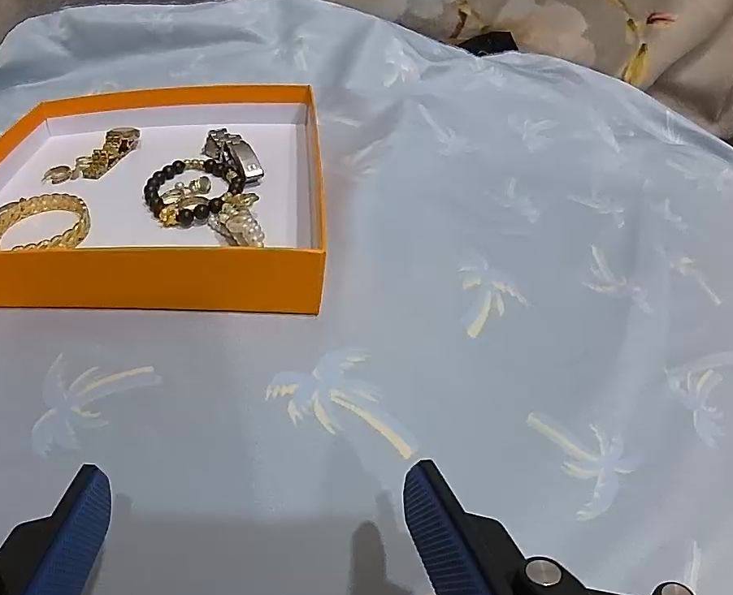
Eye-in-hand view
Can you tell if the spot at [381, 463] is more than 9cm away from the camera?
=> Yes.
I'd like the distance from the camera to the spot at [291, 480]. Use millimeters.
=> 144
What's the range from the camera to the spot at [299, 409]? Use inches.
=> 6.5
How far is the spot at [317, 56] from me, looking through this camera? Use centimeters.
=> 39.3
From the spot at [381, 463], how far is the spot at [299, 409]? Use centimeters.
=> 3.4
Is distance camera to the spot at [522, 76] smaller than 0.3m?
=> No.
